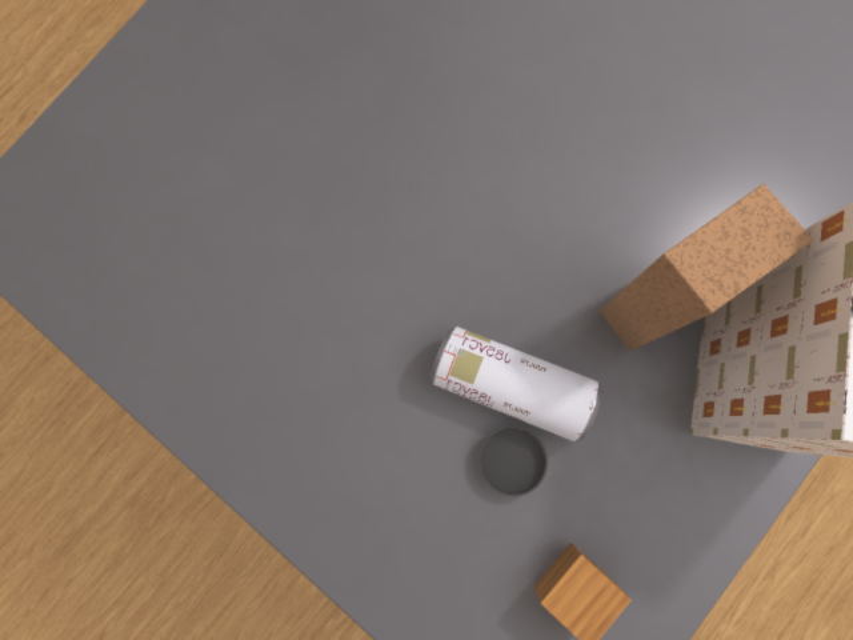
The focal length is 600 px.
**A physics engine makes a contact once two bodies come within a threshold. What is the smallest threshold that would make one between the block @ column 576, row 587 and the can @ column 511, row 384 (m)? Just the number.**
0.08

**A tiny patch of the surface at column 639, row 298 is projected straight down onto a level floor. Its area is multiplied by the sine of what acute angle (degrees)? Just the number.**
0

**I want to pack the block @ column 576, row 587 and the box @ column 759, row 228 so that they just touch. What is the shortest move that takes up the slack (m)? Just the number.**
0.17

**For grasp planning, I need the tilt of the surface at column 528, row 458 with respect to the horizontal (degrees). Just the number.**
0

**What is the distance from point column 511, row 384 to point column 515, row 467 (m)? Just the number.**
0.08

